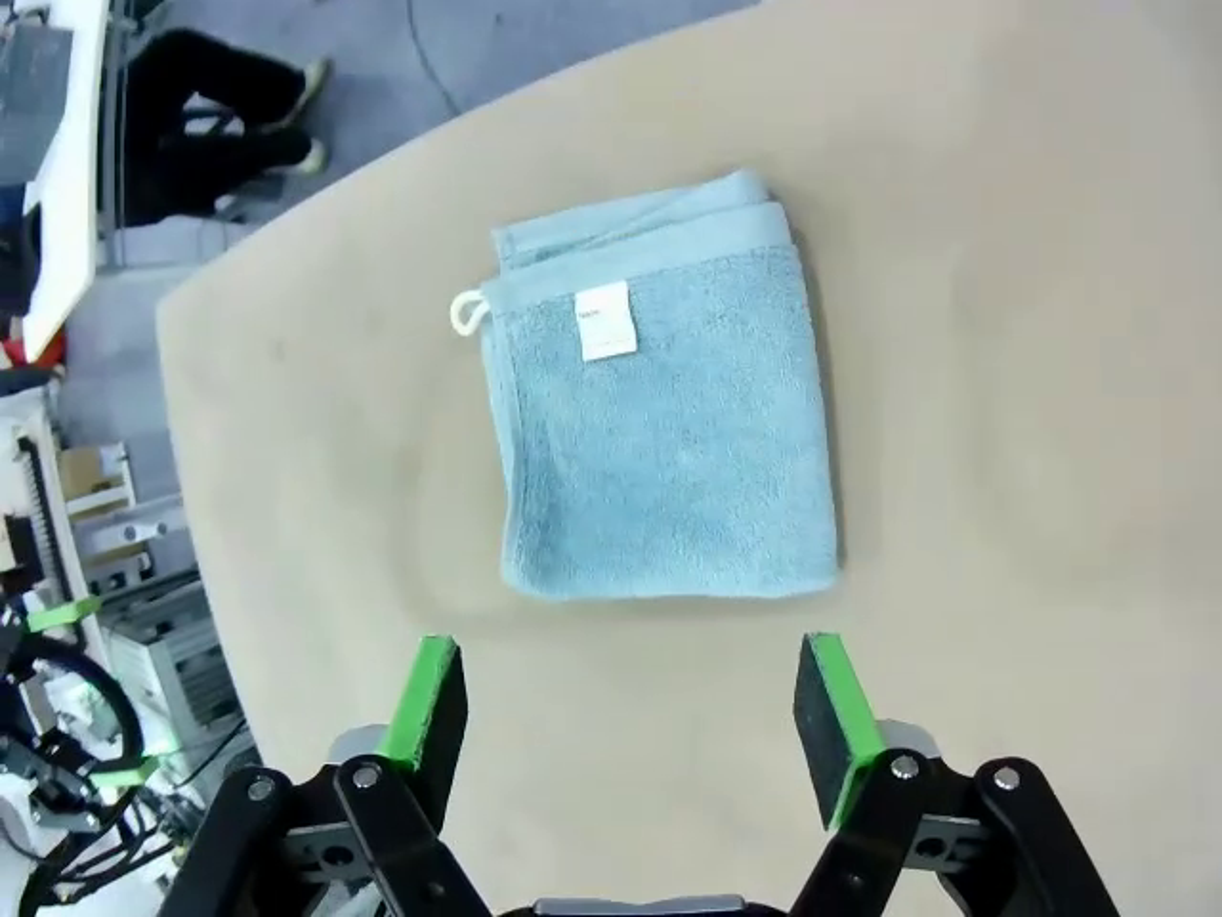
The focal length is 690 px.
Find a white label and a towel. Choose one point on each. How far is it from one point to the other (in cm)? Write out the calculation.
White label: at (604, 316), depth ≈ 32.8 cm
Towel: at (646, 342), depth ≈ 32.0 cm
Gap across the image ≈ 2.5 cm
Depth gap = 32.8 - 32.0 = 0.8 cm
Distance = √(gap across the image² + depth gap²) = √(2.5² + 0.8²) = 2.6 cm
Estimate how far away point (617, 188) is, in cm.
32.1
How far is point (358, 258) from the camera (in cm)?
42.5
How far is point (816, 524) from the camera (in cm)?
29.5
